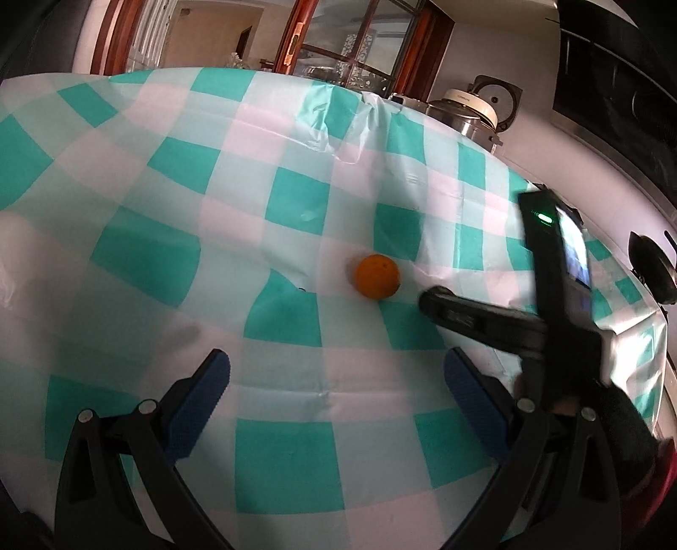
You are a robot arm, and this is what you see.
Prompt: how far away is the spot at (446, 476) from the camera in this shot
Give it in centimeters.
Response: 11.9

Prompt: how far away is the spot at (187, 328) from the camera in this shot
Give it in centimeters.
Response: 12.6

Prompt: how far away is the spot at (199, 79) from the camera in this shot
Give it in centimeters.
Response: 16.8

